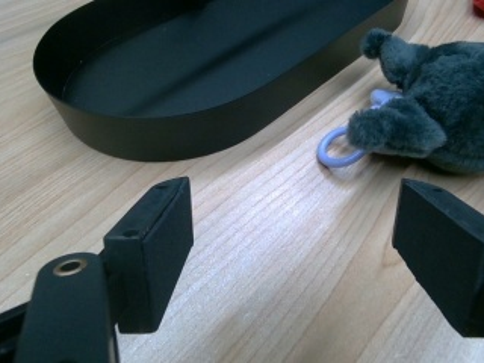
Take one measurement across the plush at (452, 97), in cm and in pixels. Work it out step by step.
Actual span ~ 5.8 cm
Edge pixels: (440, 168), (462, 43)
Span in the image = sqrt((462 - 440)**2 + (168 - 43)**2) = 127 px
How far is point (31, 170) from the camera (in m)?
0.172
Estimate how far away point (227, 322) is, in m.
0.124
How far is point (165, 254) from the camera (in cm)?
7.8
